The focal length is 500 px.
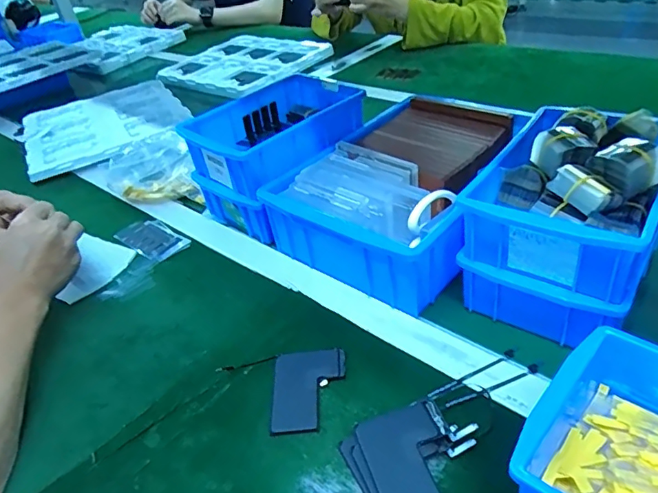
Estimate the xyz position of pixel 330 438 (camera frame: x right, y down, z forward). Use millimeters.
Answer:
(1, 144, 375)

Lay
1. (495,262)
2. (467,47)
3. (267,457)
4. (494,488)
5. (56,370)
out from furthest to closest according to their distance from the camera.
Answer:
1. (467,47)
2. (56,370)
3. (495,262)
4. (267,457)
5. (494,488)

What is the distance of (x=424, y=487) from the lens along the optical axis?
1.052 feet

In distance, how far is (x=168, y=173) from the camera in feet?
2.328

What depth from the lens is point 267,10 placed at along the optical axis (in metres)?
1.522

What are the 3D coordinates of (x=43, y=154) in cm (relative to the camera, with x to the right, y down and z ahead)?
(-49.7, -16.0, 86.8)

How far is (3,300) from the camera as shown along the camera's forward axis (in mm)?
432

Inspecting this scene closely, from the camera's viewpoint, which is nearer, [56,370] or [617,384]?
[617,384]

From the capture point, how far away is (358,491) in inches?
13.34

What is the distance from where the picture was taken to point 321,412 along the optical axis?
39.1 centimetres

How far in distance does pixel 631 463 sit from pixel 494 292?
0.160m

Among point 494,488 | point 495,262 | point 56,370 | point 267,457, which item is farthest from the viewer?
point 56,370

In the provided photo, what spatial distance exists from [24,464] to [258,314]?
22.1 cm

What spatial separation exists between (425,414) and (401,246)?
134mm

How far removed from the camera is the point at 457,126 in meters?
0.697

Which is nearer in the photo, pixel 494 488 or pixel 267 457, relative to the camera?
pixel 494 488

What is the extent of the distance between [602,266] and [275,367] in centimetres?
26.5

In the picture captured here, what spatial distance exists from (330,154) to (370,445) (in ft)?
1.083

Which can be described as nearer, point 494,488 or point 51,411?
point 494,488

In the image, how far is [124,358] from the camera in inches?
18.17

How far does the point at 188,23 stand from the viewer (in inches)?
64.11

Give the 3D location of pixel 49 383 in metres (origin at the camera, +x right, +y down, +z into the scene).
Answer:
(-0.256, 0.126, 0.459)

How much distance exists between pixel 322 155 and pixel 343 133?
53 mm
